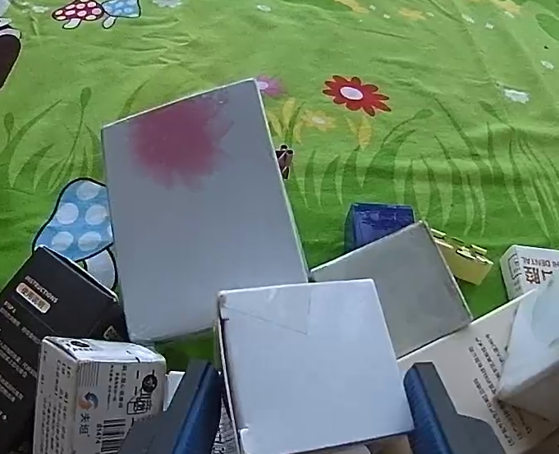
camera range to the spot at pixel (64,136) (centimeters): 25
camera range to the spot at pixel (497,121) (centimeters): 31
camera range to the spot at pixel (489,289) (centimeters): 24
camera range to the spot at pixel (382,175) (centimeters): 27
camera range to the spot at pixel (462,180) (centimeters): 27
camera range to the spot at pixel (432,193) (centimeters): 26
